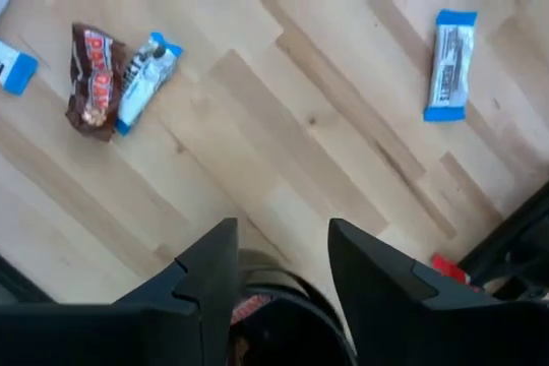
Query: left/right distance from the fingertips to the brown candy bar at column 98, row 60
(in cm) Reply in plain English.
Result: The horizontal offset in the image from the tool tip to the brown candy bar at column 98, row 60 is 13.5 cm left.
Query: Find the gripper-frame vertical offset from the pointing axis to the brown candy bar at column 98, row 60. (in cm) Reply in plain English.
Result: The up/down move of the end effector in its own frame that lines it up with the brown candy bar at column 98, row 60 is 5.3 cm up.
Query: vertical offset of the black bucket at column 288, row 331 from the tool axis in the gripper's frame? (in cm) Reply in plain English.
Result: The gripper's vertical error to the black bucket at column 288, row 331, expressed in its own frame, is 18.6 cm down.
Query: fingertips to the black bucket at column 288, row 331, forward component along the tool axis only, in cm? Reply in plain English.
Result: Only counting the approach direction, the black bucket at column 288, row 331 is forward of the fingertip plane by 14.4 cm.
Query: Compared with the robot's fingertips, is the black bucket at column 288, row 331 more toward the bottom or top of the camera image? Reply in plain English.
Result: The black bucket at column 288, row 331 is nearer the bottom of the camera image than the robot's fingertips.
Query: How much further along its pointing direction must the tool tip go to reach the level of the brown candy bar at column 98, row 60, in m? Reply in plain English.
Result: To be level with the brown candy bar at column 98, row 60, the gripper must still advance 0.171 m.
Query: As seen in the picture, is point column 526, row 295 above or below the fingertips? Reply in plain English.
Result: In the picture, point column 526, row 295 is below the fingertips.
